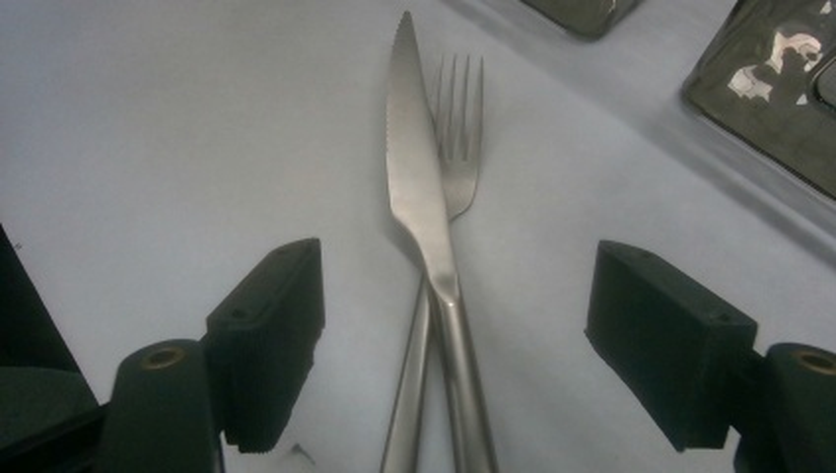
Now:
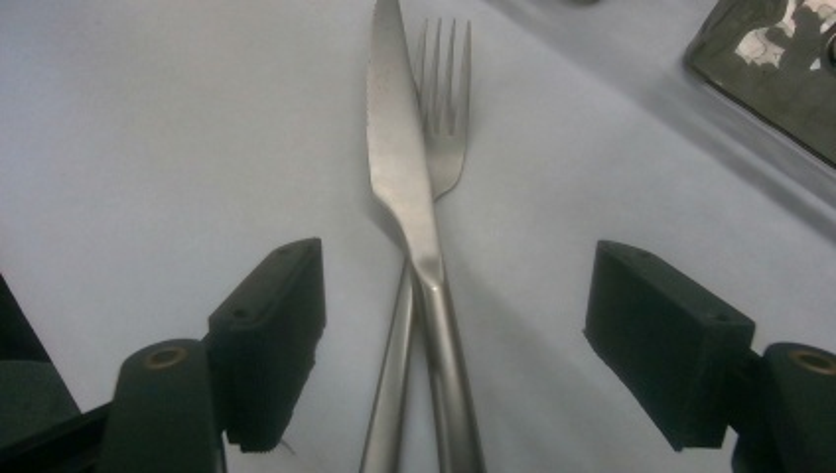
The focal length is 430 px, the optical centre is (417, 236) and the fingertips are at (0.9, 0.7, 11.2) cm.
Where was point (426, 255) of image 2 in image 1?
[442, 272]
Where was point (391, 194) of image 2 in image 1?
[409, 215]
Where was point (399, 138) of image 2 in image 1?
[416, 163]
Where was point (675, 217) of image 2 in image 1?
[676, 239]
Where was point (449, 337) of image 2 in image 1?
[464, 350]
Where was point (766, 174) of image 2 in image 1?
[761, 200]
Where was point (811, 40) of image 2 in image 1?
[797, 77]
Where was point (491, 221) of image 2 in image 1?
[503, 242]
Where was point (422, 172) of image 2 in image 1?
[438, 195]
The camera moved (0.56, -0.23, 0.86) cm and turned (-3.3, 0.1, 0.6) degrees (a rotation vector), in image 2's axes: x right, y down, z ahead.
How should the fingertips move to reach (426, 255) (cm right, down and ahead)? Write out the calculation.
In image 1: (442, 272)
Lens distortion: small
Corrected for the turn = (442, 272) rotated by (3.3, -0.1, -0.6) degrees = (441, 247)
Disparity in x = 441 - 426 = 15 px
Pixels from centre = 441 - 417 = 24 px
Depth = (focal length * move right - pixels from centre * move ahead) / disparity = (430 * 0.56 - 24 * 0.86) / 15 = (240.8 - 20.64) / 15 = 220.16 / 15 = 14.7 cm
Right of the camera = (x - centre x) * depth / focal length = (426 - 417) * 14.7 / 430 = 0.3 cm
Down from the camera = (y - centre y) * depth / focal length = (255 - 236) * 14.7 / 430 = 0.6 cm
From the fingertips = (right, down, depth) - fingertips = (0.3, 0.6, 14.7) - (0.9, 0.7, 11.2) = (-0.6, -0.1, 3.5) cm
Between the fingers? no
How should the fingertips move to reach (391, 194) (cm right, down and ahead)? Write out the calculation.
In image 1: (409, 215)
Lens distortion: small
Corrected for the turn = (409, 215) rotated by (3.3, -0.1, -0.6) degrees = (408, 190)
Disparity in x = 408 - 391 = 17 px
Pixels from centre = 408 - 417 = -9 px
Depth = (focal length * move right - pixels from centre * move ahead) / disparity = (430 * 0.56 - (-9) * 0.86) / 17 = (240.8 - (-7.74)) / 17 = 248.54 / 17 = 14.6 cm
Right of the camera = (x - centre x) * depth / focal length = (391 - 417) * 14.6 / 430 = -0.9 cm
Down from the camera = (y - centre y) * depth / focal length = (194 - 236) * 14.6 / 430 = -1.4 cm
From the fingertips = (right, down, depth) - fingertips = (-0.9, -1.4, 14.6) - (0.9, 0.7, 11.2) = (-1.8, -2.1, 3.4) cm
Between the fingers? no
